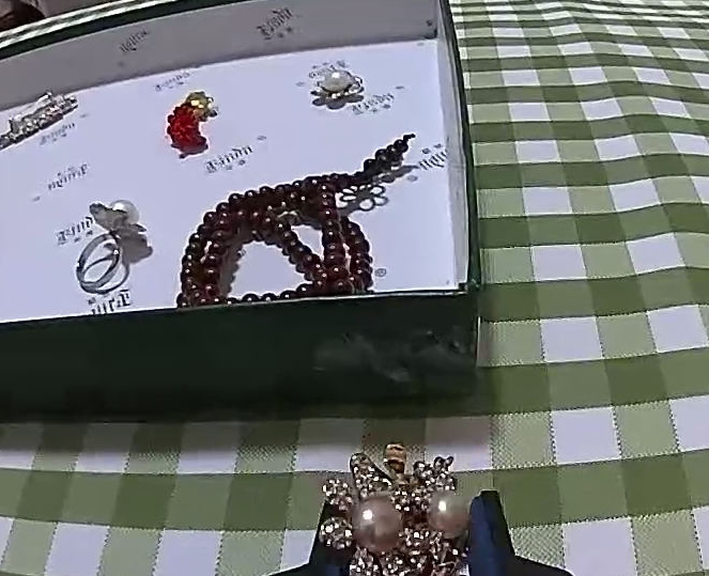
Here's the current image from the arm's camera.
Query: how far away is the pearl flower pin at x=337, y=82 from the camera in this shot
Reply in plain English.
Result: Along the camera's viewing axis, the pearl flower pin at x=337, y=82 is 10 in out.
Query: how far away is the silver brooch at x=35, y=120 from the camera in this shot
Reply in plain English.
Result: Along the camera's viewing axis, the silver brooch at x=35, y=120 is 11 in out.
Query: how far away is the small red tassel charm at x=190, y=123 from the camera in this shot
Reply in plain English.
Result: Along the camera's viewing axis, the small red tassel charm at x=190, y=123 is 10 in out.
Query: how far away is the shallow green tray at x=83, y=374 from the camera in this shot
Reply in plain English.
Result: Along the camera's viewing axis, the shallow green tray at x=83, y=374 is 6 in out.
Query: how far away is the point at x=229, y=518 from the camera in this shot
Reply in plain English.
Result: Along the camera's viewing axis, the point at x=229, y=518 is 5 in out.
